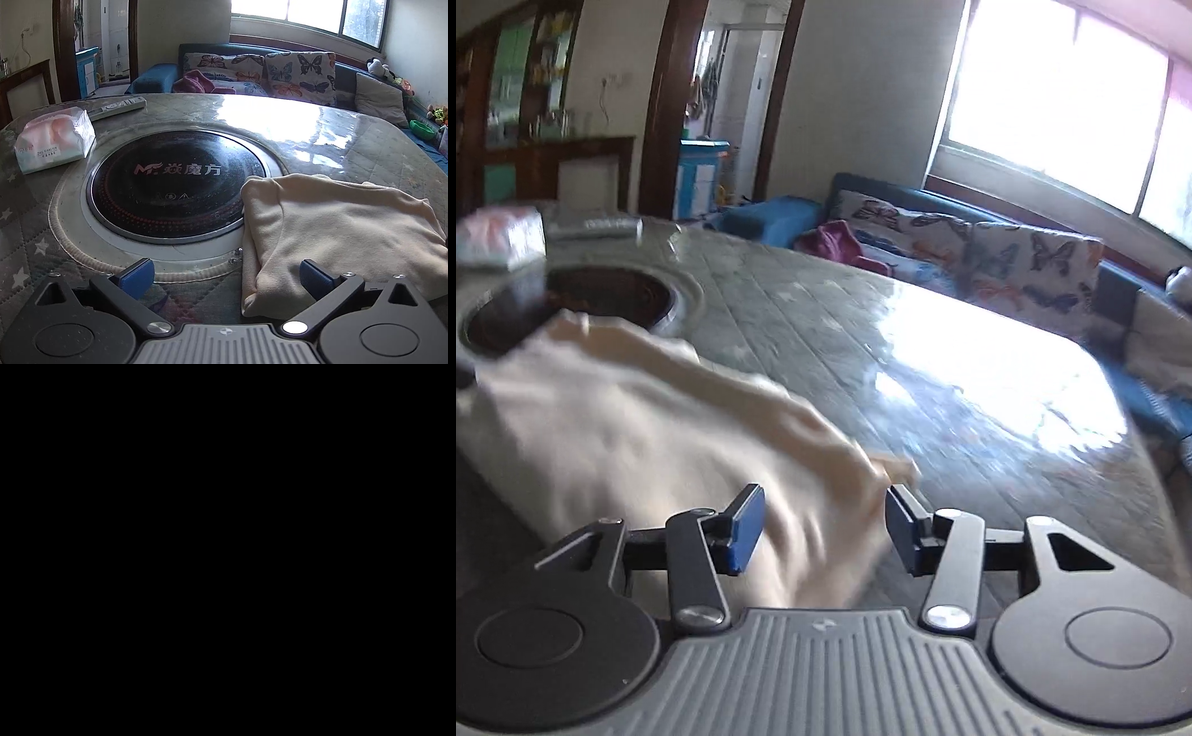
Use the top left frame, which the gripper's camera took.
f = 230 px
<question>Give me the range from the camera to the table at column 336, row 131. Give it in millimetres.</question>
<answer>444 mm from the camera.</answer>
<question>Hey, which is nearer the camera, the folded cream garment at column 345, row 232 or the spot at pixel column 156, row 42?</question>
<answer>It looks like the folded cream garment at column 345, row 232 is nearer.</answer>
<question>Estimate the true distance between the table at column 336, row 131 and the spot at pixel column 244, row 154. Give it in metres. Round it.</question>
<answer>Somewhere around 0.24 m.</answer>
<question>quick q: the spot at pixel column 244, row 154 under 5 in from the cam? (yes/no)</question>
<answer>no</answer>
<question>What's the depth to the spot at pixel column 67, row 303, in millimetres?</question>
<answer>It's about 58 mm away.</answer>
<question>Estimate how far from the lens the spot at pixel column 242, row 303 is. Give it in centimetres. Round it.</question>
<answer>The depth is 15 cm.</answer>
